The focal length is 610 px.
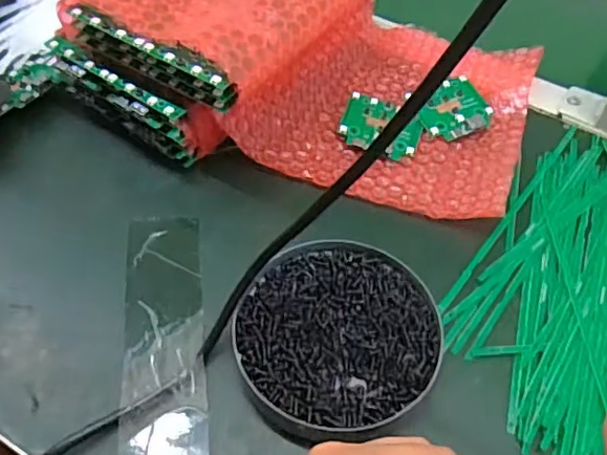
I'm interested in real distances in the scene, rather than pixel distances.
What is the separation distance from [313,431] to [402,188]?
18.2cm

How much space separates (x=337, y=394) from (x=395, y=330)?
48mm

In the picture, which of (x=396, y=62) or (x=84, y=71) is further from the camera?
(x=396, y=62)

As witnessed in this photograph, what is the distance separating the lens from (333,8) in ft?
1.37

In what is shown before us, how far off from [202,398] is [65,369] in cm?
7.8

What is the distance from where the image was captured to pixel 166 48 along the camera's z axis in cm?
37.2

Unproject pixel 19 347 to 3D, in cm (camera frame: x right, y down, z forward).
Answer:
(-15.8, 6.6, 35.0)

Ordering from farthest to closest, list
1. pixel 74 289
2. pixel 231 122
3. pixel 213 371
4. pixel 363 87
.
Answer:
pixel 363 87
pixel 231 122
pixel 74 289
pixel 213 371

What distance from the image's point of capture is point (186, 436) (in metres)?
0.32

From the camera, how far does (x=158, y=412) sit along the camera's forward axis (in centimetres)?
32.6

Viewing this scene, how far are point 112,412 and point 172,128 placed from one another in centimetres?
18.1

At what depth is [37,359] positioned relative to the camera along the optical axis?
0.35 meters

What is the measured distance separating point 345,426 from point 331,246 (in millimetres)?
111

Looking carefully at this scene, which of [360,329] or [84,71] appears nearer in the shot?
[360,329]

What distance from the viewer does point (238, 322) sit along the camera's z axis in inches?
13.34

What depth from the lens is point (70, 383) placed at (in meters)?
0.34

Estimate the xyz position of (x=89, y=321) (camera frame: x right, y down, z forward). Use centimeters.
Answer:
(-12.3, 5.4, 36.0)

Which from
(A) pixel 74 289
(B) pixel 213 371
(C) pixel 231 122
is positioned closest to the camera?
(B) pixel 213 371

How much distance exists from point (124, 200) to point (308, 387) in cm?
18.5

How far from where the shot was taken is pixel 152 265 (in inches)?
15.12

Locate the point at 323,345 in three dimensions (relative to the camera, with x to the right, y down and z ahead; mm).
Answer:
(11, 64, 336)

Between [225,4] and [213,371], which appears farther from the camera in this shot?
[225,4]

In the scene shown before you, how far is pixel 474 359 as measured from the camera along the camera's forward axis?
352 mm
